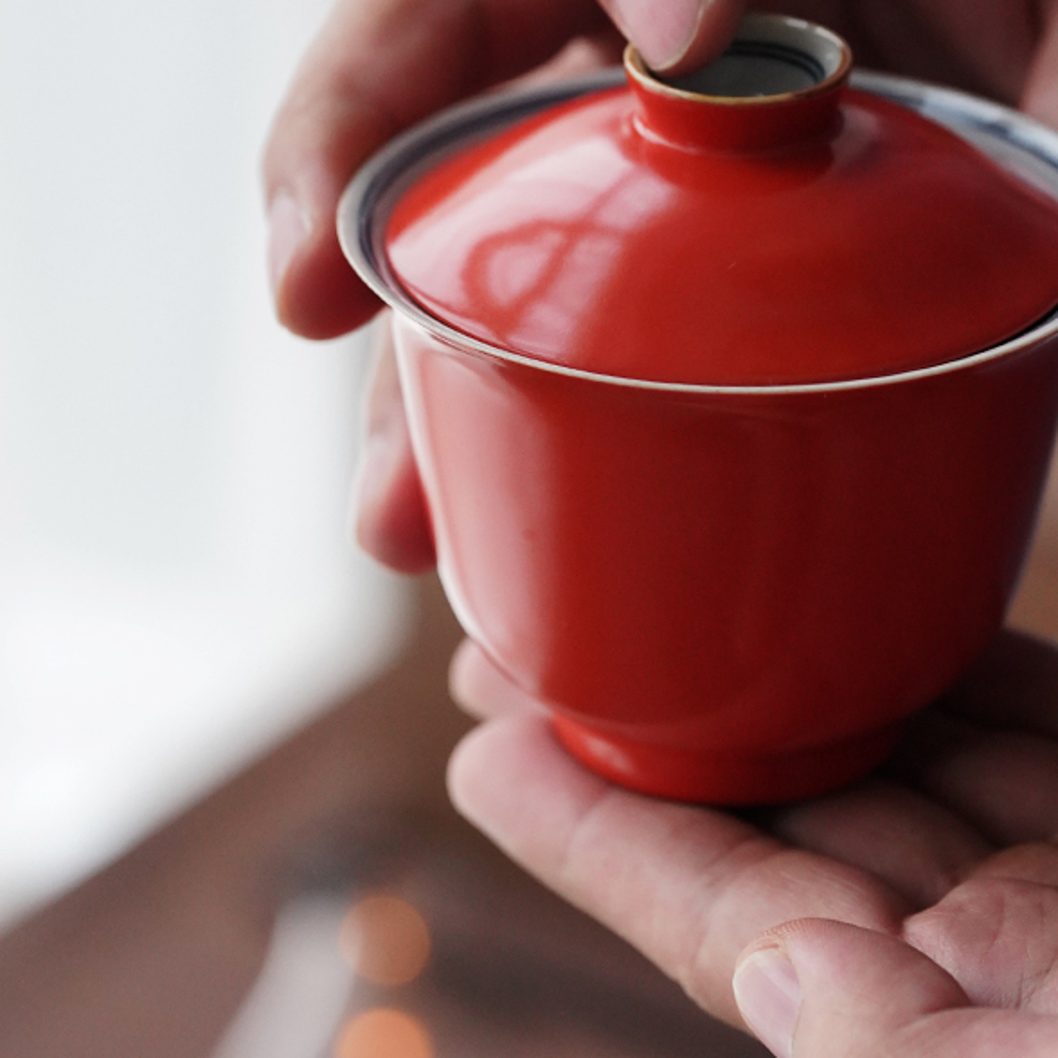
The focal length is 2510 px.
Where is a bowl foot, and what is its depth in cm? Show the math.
Position in the image: (727, 767)
Edge pixels: (562, 742), (882, 760)
Apparent span = √((882 − 562)² + (760 − 742)²) = 321 px
Physical span ≈ 4.1 cm
Distance from the camera = focal length × physical span ÷ apparent span = 2510 × 4.1 ÷ 321 = 32.1 cm
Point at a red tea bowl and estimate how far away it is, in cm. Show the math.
Position in the image: (745, 479)
Edge pixels: (519, 90), (902, 722)
Apparent span = √((902 − 519)² + (722 − 90)²) = 739 px
Physical span ≈ 8.5 cm
Distance from the camera = focal length × physical span ÷ apparent span = 2510 × 8.5 ÷ 739 = 28.9 cm
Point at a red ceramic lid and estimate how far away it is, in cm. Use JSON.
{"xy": [736, 231], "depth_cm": 28.5}
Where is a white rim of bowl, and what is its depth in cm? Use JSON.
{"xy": [929, 101], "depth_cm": 33.1}
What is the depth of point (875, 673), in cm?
29.7
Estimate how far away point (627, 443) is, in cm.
27.6
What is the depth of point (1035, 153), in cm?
32.1
